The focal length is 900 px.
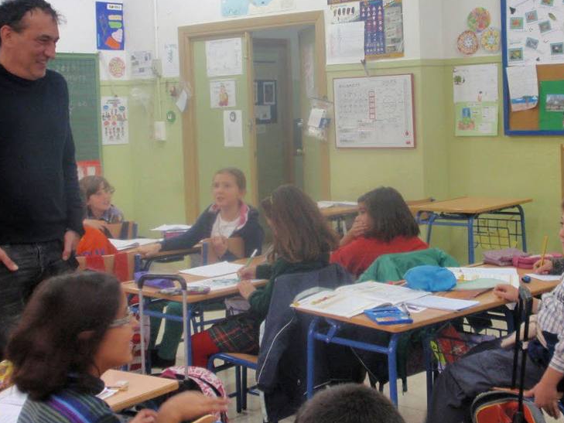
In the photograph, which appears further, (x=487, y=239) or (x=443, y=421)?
(x=487, y=239)

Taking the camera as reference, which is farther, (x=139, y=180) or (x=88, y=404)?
(x=139, y=180)

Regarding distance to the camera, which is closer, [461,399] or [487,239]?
[461,399]

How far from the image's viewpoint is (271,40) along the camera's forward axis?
8337mm

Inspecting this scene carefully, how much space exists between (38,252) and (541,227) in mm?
4060

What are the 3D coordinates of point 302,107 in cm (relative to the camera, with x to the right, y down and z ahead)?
(19, -99, 850)

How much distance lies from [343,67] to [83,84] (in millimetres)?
2610

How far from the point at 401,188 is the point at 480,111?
0.79 metres

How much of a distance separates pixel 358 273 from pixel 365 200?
34 centimetres

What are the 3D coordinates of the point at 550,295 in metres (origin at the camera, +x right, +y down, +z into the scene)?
(0.93, 0.29, 3.11)

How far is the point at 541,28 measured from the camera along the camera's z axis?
5.89 m

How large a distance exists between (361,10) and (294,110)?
2.11 meters

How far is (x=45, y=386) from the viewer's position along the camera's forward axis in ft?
6.52

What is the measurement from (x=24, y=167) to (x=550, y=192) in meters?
4.08

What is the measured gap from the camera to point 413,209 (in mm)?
5865

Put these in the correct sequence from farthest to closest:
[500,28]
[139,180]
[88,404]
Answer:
[139,180] > [500,28] > [88,404]

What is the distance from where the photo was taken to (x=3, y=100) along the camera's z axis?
2.88m

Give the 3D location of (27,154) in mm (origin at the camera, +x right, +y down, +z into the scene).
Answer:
(-820, -186, 2931)

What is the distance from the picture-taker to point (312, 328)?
3.36 m

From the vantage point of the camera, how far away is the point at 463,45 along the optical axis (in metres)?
6.30

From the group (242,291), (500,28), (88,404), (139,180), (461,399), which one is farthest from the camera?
(139,180)

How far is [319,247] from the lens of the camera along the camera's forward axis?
3774 millimetres

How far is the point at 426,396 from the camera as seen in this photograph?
13.8 ft
